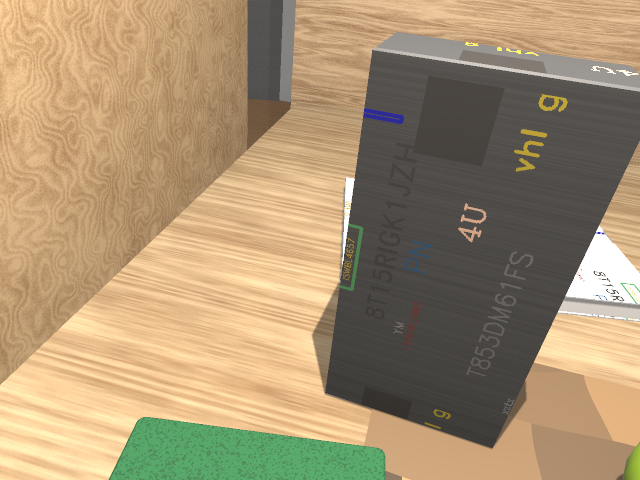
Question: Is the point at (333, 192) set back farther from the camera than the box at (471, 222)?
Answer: yes

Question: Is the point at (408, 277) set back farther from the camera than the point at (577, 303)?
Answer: no

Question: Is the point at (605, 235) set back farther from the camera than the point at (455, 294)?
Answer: yes

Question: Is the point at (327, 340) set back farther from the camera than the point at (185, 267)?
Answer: no

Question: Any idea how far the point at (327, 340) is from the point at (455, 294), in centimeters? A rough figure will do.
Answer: 11 cm

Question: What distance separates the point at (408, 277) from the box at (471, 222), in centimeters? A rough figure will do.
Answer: 4 cm

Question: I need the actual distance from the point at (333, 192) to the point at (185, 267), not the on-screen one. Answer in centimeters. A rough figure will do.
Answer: 17 cm

